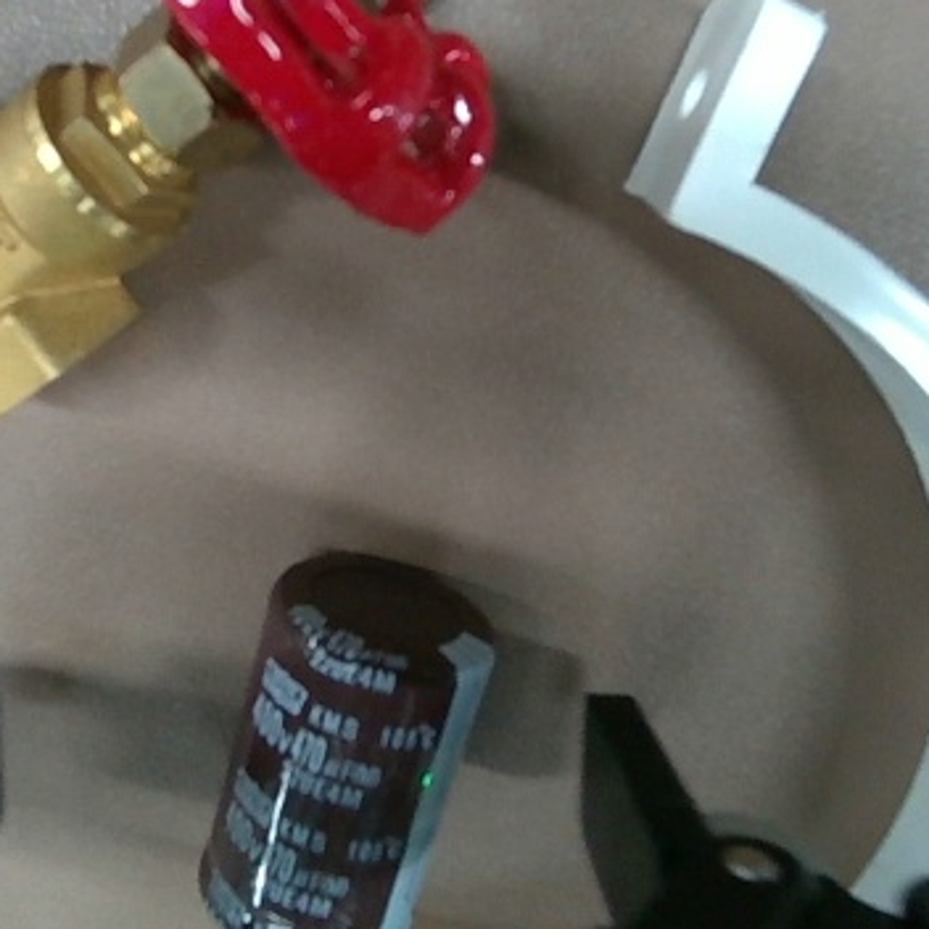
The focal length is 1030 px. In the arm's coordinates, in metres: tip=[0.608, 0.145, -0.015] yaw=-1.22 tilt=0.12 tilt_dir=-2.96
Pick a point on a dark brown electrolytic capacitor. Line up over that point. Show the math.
Dark brown electrolytic capacitor: pixel (347, 787)
Where the gripper would land: (290, 751)
Gap right in the picture ≈ 0.011 m
Gap up in the picture ≈ 0.019 m (as if seen from straight overhead; perspective puts the point's pixel below the landing spot)
Picture right, in the arm's axes = (cos(yaw), sin(yaw)) = (cos(-1.22), sin(-1.22)) = (0.344, -0.939)
Picture up, in the arm's axes = (-sin(yaw), cos(yaw)) = (0.939, 0.344)
Move = gap right × picture right + gap up × picture up = 0.011 × (0.344, -0.939) + 0.019 × (0.939, 0.344) = (0.022, -0.004) m
Target = tip + move = (0.608, 0.145) + (0.022, -0.004) = (0.630, 0.141) m
Length of the move = √(0.022² + (-0.004)²) = 0.022 m
Lined up before moving (within 0.02 m)? 0.022 ≥ 0.02, so no
